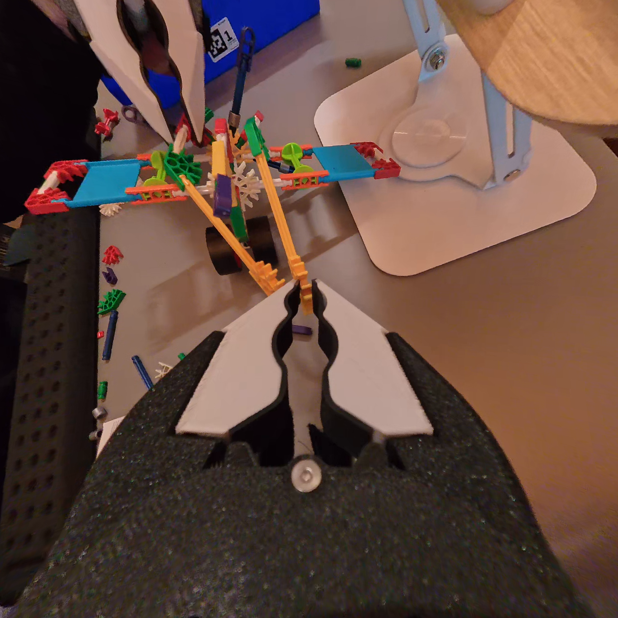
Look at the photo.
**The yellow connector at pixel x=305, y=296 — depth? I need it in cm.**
14.6 cm

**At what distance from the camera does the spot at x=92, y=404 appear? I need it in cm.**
26.7 cm

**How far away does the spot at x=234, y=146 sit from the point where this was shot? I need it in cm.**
18.2 cm

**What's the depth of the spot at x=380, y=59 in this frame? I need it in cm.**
28.1 cm

